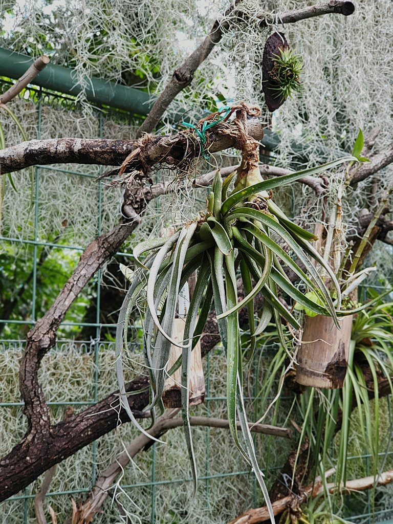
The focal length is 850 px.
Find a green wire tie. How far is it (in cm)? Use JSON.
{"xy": [206, 127], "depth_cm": 122.1}
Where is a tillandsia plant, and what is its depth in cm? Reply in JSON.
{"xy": [216, 287], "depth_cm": 116.0}
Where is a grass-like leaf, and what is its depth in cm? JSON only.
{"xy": [278, 183], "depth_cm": 118.5}
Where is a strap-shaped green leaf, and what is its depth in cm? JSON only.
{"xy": [187, 358], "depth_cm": 114.4}
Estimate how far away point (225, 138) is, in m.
1.24
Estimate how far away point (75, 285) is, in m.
1.78
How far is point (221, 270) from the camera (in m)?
1.17
